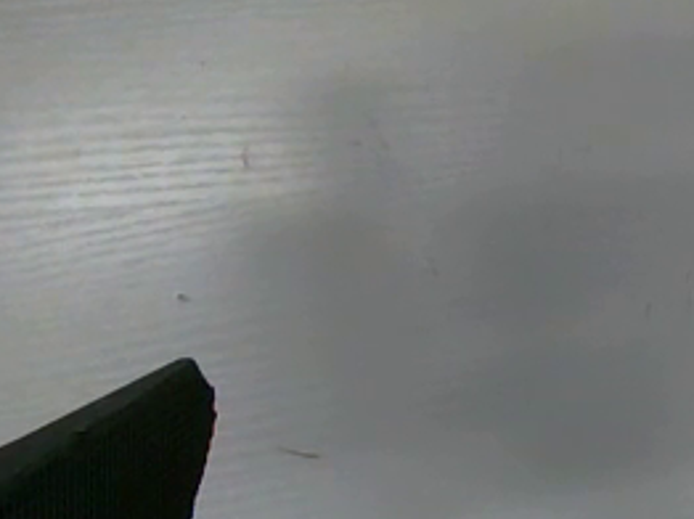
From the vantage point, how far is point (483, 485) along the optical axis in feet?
1.06

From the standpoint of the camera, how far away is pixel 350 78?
31.1 centimetres

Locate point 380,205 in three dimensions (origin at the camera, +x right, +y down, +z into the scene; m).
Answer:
(0.011, -0.016, 0.314)

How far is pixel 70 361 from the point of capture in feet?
1.04

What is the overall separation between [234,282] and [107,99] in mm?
63

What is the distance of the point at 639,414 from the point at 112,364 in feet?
0.52

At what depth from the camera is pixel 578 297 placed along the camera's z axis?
0.32 m

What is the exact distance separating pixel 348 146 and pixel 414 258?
38 mm

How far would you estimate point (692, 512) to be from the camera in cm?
32.3

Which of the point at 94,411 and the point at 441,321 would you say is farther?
the point at 441,321

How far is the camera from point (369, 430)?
0.32m

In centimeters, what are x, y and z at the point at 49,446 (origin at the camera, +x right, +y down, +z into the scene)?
(-3.1, 2.0, 11.7)

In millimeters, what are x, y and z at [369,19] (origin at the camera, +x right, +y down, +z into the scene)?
(7, -70, 310)

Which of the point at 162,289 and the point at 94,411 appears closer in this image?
the point at 94,411

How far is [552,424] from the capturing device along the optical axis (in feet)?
1.05

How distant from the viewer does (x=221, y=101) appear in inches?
12.29

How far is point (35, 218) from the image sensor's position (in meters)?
0.32

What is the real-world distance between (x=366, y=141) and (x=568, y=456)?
0.12m

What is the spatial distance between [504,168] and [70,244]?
0.417 feet

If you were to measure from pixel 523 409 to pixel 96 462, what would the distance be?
0.717ft
